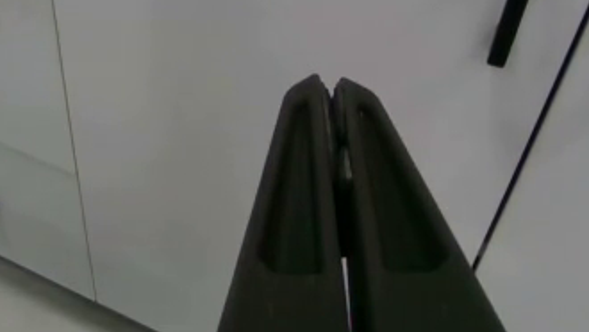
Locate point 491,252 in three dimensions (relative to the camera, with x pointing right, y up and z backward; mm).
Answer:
(146, -63, -442)

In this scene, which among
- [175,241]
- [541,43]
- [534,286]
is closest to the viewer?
[541,43]

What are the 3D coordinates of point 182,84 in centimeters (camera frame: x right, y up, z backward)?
(-9.0, 6.6, -47.9)

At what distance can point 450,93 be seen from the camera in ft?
1.272

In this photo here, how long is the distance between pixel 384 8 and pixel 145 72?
0.215m

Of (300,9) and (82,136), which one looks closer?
(300,9)

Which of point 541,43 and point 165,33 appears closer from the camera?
point 541,43

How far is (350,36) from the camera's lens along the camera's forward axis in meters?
0.398

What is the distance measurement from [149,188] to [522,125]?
1.151ft

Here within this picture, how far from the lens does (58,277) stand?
2.470 ft

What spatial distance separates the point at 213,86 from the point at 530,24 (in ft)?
0.795

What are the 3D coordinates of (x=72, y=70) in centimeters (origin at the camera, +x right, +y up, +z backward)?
(-19.8, 8.5, -52.2)

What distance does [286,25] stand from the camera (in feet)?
1.350

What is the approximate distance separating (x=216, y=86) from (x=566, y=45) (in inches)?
10.05

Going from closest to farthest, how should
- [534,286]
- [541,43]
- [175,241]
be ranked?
[541,43] → [534,286] → [175,241]

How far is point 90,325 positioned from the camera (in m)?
0.827

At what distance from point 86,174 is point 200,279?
0.525 ft

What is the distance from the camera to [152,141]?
0.534 meters

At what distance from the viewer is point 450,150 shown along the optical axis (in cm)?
41.1

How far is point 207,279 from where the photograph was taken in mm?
622

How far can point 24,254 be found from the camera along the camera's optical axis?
753mm

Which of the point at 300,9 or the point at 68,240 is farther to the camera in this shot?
the point at 68,240

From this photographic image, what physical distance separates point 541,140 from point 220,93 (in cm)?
23.9
